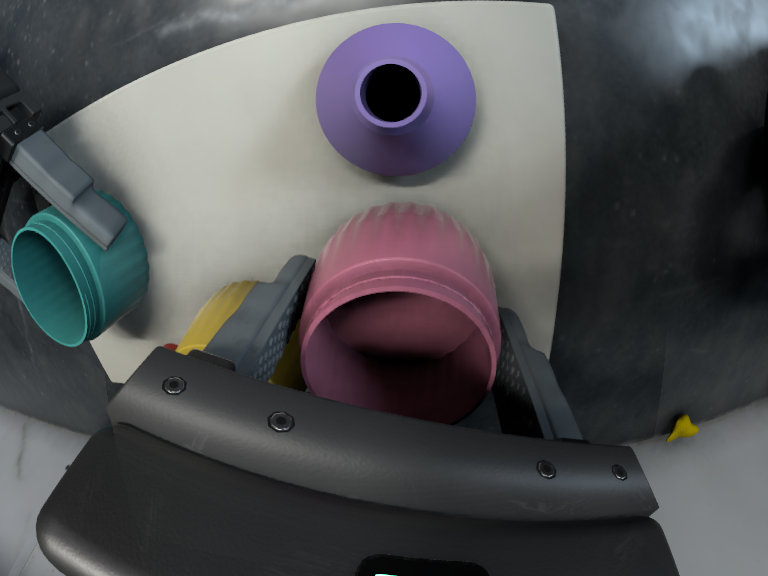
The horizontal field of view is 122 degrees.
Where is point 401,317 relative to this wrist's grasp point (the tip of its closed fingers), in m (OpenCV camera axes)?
(0.000, 0.007, 0.008)

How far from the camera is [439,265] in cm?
10.7

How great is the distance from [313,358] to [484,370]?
0.196 feet

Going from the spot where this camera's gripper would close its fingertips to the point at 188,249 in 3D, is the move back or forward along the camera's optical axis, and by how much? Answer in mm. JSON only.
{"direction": "forward", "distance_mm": 22}

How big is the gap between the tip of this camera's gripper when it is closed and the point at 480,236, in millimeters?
48

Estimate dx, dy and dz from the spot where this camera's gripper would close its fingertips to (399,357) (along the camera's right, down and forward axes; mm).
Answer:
(-1, 27, 18)

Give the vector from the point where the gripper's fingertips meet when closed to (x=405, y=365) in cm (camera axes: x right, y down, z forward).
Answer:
(0.2, 3.1, 1.9)

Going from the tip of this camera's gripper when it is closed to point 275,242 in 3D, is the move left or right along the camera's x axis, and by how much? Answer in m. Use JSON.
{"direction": "left", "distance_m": 0.061}

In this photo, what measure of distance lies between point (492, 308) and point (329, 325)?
0.259 feet

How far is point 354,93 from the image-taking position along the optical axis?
10.5 cm

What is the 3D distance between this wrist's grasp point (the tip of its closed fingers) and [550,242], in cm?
7.8

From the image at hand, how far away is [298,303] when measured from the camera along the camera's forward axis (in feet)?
0.424

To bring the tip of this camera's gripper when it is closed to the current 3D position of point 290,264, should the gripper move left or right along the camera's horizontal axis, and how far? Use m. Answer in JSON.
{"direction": "left", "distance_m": 0.044}

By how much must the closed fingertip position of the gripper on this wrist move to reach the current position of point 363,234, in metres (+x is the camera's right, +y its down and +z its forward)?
(-0.015, -0.025, -0.027)

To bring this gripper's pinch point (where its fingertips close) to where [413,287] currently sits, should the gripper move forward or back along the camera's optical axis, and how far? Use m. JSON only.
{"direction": "back", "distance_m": 0.054}

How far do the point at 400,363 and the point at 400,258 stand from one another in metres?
0.079

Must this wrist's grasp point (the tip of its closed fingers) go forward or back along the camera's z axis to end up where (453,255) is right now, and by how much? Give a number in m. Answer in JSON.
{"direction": "back", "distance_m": 0.037}

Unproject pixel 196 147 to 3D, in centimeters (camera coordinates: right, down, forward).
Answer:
(-9.1, -6.8, 15.0)

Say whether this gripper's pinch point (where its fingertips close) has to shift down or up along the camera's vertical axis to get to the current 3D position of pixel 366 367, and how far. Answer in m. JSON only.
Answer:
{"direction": "down", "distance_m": 0.030}

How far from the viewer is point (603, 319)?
0.186 meters
